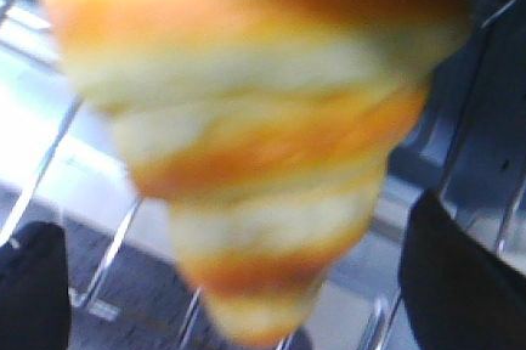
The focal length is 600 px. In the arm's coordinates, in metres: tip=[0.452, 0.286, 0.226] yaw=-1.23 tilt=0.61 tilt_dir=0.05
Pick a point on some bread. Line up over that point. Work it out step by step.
Bread: pixel (254, 89)
Going straight down, the gripper lands at: (235, 261)
Offset right in the picture ≈ -0.002 m
Offset up in the picture ≈ 0.028 m
Picture right, in the arm's axes = (cos(yaw), sin(yaw)) = (cos(-1.23), sin(-1.23)) = (0.334, -0.942)
Picture up, in the arm's axes = (-sin(yaw), cos(yaw)) = (0.942, 0.334)
Move = offset right × picture right + offset up × picture up = -0.002 × (0.334, -0.942) + 0.028 × (0.942, 0.334) = (0.026, 0.011) m
Target = tip + move = (0.452, 0.286) + (0.026, 0.011) = (0.478, 0.297) m
Distance to move = √(0.026² + 0.011²) = 0.028 m
Lined up before moving (within 0.02 m)? 0.028 ≥ 0.02, so no
